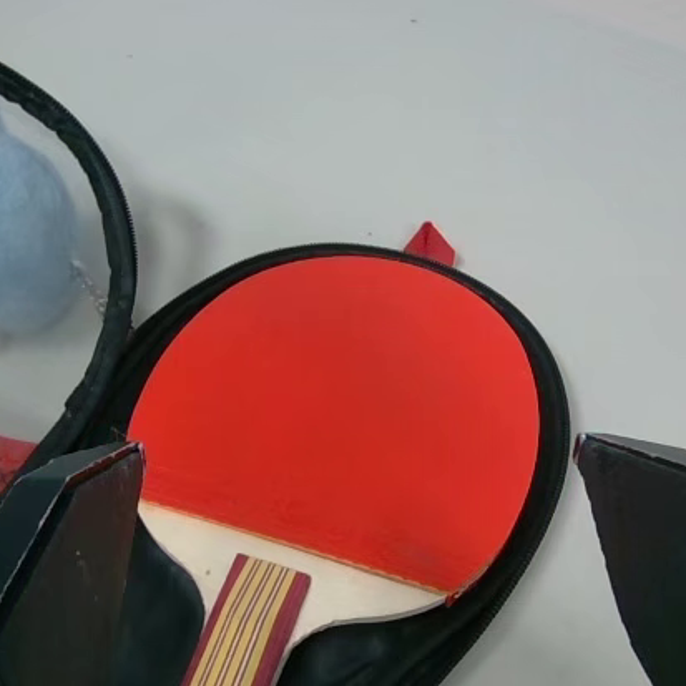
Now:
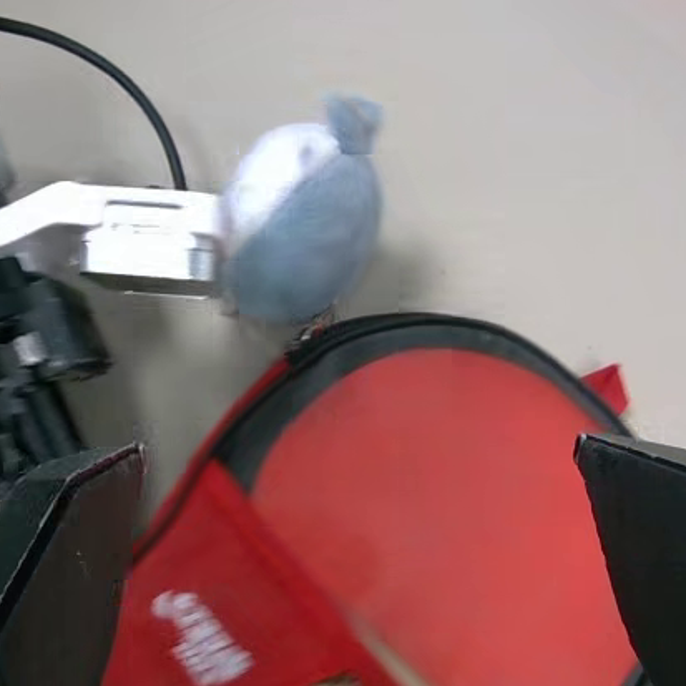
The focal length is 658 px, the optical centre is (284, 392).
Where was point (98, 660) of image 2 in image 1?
on the gripper
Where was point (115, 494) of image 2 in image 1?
on the gripper
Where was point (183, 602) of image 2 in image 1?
hidden
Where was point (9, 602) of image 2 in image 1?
on the gripper
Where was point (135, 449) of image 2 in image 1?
on the gripper
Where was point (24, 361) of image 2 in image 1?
out of view
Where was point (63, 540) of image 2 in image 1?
on the gripper
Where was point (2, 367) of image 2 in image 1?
out of view
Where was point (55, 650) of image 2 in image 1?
on the gripper
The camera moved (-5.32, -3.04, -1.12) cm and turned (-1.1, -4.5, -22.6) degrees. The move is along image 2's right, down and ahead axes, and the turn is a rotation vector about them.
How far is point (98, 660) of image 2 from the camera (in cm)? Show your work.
Same point in image 1: it moves with the camera, so can't triangulate
Depth ≈ 8.3 cm
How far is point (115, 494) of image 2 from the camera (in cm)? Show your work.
Same point in image 1: it moves with the camera, so can't triangulate
Depth ≈ 9.2 cm
